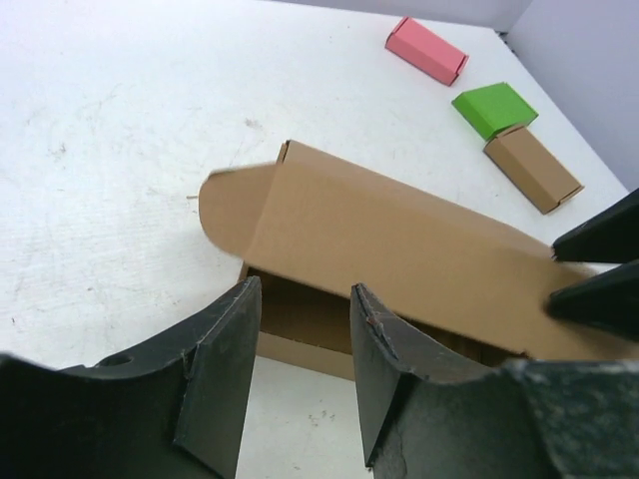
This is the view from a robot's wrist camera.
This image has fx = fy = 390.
Estimate the camera's range to the surface at (258, 55).
[A] 30 cm
[B] 52 cm

[B]

I'd like to know the distance between the surface at (349, 29) and the surface at (317, 435).
[A] 60 cm
[B] 28 cm

[A]

Where along the depth axis is the surface at (105, 270), counting from the camera?
[A] 32 cm
[B] 21 cm

[A]

How far back from the lens is the surface at (349, 421)?
[A] 20 cm
[B] 32 cm
[C] 51 cm
[D] 82 cm

[B]

Tell me the distance from the viewpoint to the surface at (506, 311).
[A] 13 cm
[B] 22 cm

[B]

How much farther into the scene does the surface at (349, 29) lie than the surface at (317, 435)?
[A] 33 cm
[B] 23 cm

[A]

